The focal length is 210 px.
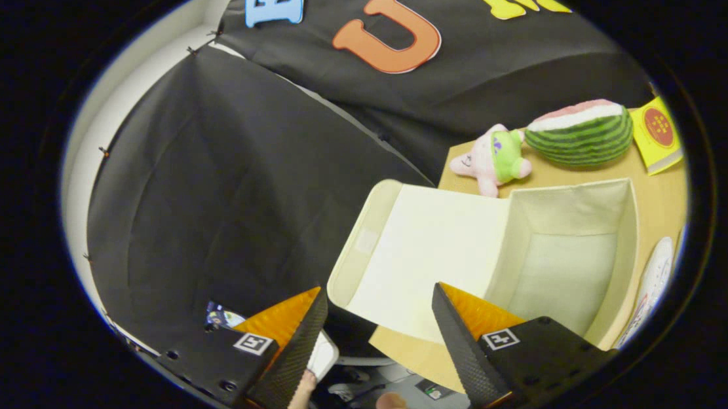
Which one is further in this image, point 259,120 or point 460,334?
point 259,120

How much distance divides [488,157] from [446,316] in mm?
449

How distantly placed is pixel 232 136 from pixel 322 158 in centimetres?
40.1

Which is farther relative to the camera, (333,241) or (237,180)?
(333,241)

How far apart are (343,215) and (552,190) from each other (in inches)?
29.96

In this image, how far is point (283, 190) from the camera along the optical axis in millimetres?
783

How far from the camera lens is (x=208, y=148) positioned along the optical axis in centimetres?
64.1

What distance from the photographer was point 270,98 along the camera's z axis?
0.718 metres

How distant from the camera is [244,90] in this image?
2.175 ft

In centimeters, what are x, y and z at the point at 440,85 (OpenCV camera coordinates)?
(23.3, -43.3, 53.1)

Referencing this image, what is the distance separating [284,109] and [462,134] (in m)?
0.716

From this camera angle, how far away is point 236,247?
71.3cm

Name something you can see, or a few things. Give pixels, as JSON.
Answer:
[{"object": "wooden table", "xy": [662, 194]}]

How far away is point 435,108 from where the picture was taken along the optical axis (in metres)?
0.628

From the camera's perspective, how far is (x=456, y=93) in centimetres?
52.9

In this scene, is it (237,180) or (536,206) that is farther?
(237,180)

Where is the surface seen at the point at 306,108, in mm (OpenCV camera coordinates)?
(-248, -458, 778)

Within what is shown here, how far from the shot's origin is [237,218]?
71.6cm
